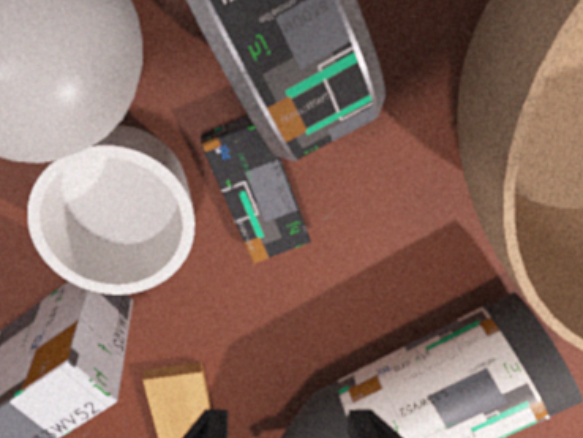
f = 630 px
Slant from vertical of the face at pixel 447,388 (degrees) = 40
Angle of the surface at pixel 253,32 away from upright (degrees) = 85
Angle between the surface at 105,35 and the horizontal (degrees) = 52
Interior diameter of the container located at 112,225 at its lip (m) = 0.051
